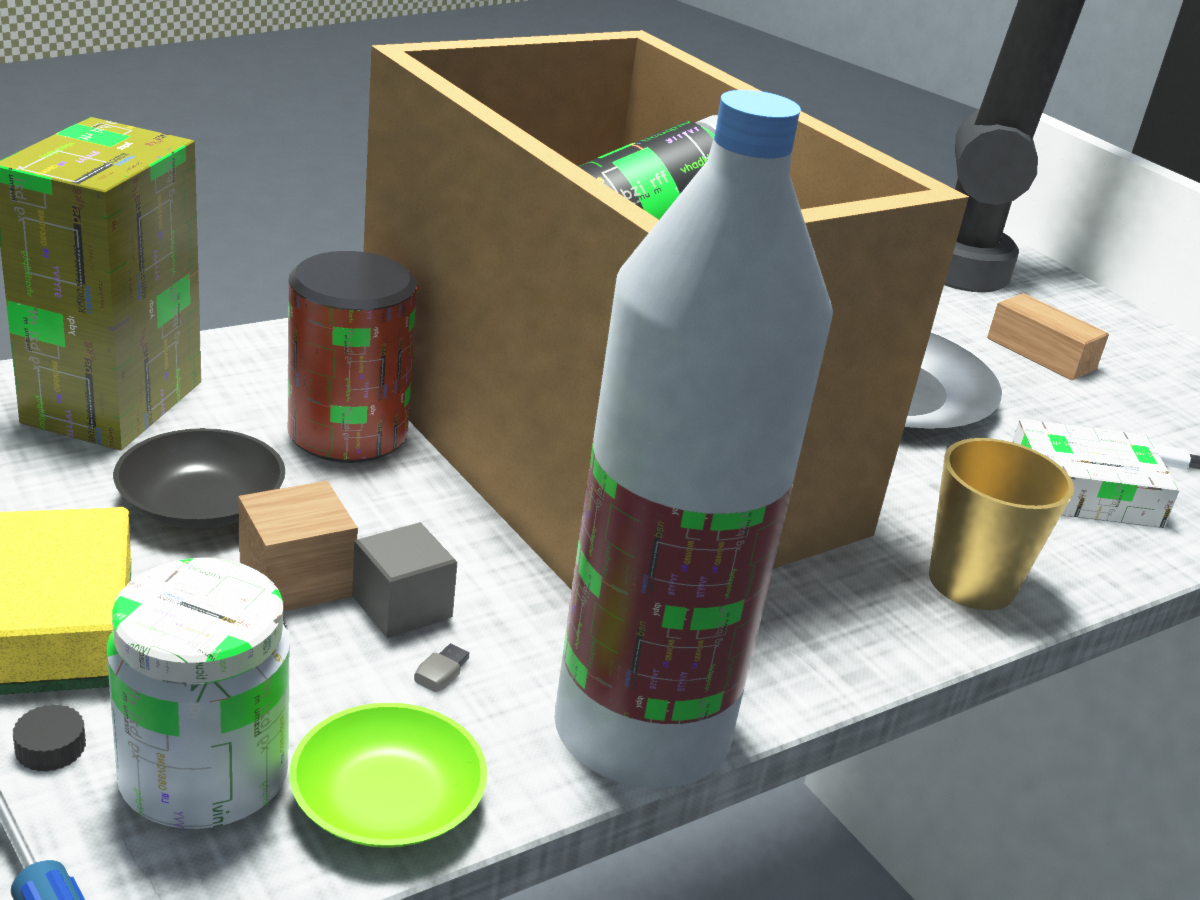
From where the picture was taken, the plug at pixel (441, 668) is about 26.9 inches away.
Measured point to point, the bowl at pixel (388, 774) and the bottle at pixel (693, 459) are 8.2 inches apart.
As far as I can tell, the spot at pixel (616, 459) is 22.4 inches from the camera.
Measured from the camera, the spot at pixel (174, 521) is 29.2 inches away.
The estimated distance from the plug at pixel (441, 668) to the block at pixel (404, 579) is 1.9 inches.
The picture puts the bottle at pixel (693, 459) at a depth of 21.6 inches.
